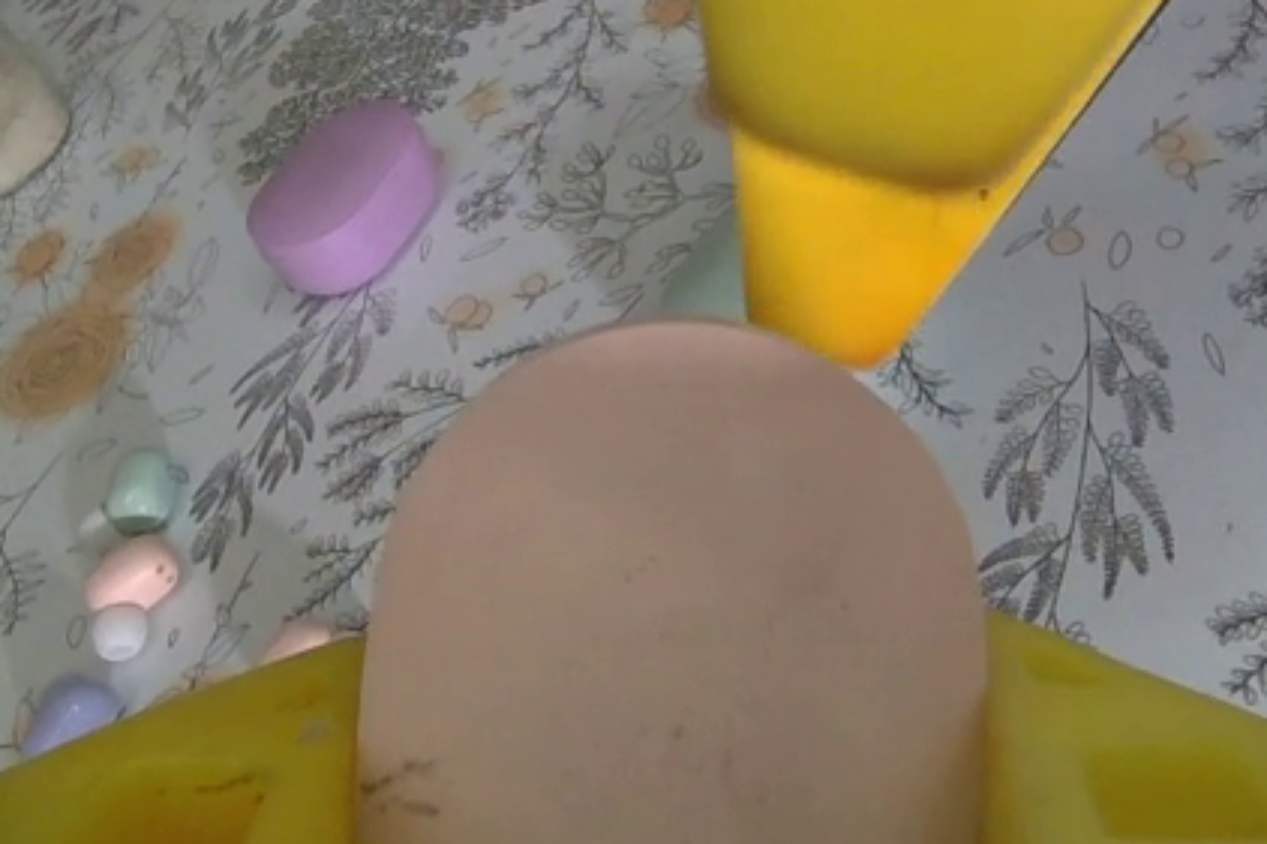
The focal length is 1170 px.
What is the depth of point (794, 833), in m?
0.065
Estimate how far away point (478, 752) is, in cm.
6.8
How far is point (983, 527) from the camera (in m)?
0.231
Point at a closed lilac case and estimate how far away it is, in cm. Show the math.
Position in the image: (343, 196)
Edges: (271, 266), (423, 134)
Size in the image = √((423 - 271)² + (266 - 134)²) = 201 px
Actual size ≈ 5.5 cm
Depth = focal length × actual size / size in the image = 1170 × 5.5 / 201 = 32.0 cm
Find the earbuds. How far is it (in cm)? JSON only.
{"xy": [136, 578], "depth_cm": 26.5}
